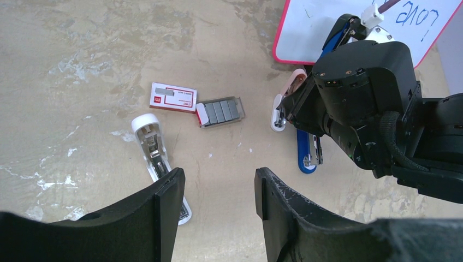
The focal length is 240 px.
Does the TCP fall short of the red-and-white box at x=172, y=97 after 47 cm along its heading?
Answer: No
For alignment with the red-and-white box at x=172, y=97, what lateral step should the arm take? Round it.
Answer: Left: 9 cm
